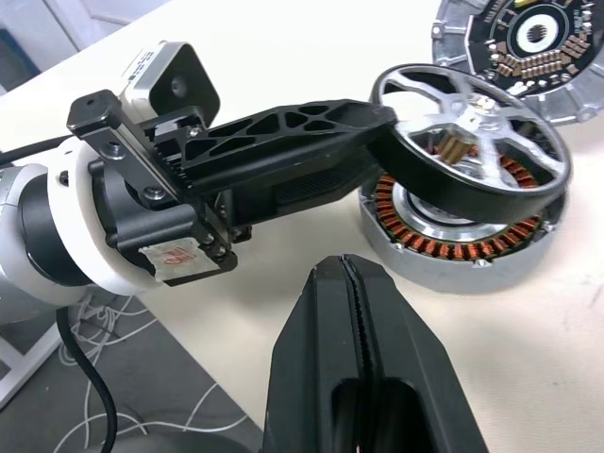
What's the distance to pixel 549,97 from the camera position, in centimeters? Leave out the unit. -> 18.1
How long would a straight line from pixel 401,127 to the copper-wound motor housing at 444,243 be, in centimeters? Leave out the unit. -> 6.9
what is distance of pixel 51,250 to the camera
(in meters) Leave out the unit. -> 0.127
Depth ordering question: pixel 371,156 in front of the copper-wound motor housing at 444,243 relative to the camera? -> Yes.
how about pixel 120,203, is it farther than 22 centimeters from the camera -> No.
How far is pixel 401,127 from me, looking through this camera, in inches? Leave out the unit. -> 4.9
